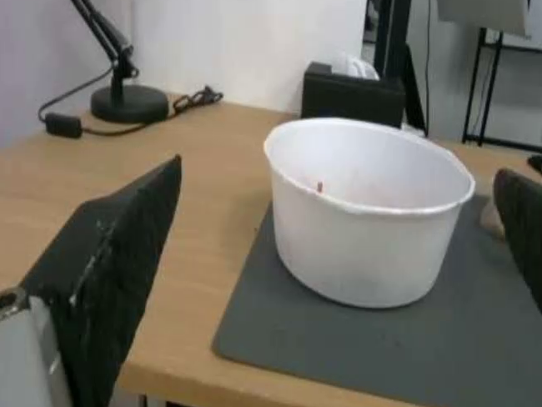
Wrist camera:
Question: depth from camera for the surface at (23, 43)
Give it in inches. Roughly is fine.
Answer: 40 inches

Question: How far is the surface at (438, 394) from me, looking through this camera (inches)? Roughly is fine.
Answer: 13 inches

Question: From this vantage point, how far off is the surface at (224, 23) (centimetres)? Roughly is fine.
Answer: 91 centimetres

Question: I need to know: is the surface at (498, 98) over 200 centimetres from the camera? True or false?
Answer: true

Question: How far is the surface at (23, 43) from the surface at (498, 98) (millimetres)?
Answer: 2723 millimetres

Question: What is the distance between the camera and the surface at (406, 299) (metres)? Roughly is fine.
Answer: 0.41 metres

